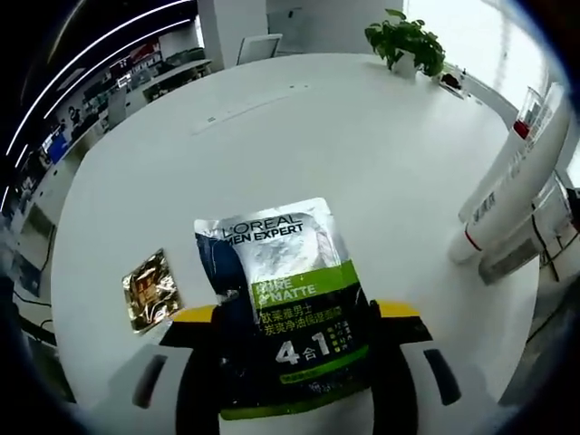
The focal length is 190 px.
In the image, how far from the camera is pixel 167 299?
123mm

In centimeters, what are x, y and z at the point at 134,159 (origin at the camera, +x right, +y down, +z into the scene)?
(-30.2, -10.8, 25.6)

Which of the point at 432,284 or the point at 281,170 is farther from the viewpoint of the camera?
the point at 281,170

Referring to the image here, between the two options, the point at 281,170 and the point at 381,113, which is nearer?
the point at 281,170

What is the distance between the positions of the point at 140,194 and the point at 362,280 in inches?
11.02

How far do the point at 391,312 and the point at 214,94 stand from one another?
55.5cm

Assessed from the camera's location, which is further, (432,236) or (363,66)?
(363,66)

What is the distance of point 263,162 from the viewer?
0.210 meters

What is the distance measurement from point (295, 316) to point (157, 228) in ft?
0.538

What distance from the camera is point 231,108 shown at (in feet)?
1.045

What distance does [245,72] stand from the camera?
0.538m

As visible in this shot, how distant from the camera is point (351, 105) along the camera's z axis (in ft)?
0.991

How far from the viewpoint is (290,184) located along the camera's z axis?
7.38 inches

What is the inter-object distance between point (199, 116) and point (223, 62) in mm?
2483

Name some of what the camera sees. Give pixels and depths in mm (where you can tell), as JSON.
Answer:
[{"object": "small gold sachet", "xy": [149, 290], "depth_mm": 126}, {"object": "flat black-and-green face-mask sachet", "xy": [285, 299]}, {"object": "potted plant", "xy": [405, 36]}, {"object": "tube", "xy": [512, 190]}]

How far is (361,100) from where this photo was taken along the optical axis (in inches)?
12.69

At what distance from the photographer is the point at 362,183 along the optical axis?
18.5 cm

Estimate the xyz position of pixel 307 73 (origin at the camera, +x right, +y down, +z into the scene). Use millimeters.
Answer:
(40, -432, 460)
